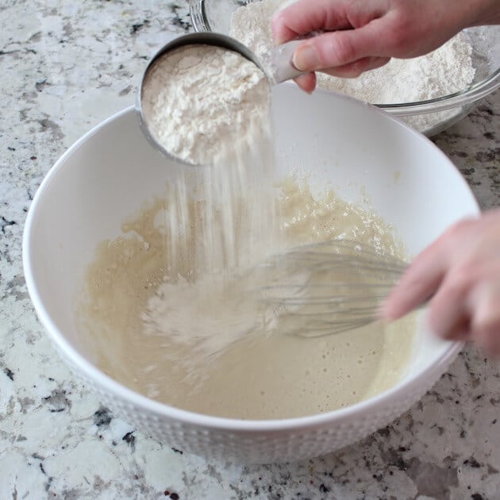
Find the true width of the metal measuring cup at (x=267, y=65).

0.072 metres

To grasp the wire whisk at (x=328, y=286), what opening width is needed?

0.055 metres

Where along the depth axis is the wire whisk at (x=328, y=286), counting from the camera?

0.532 metres

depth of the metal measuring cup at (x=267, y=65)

0.474 metres

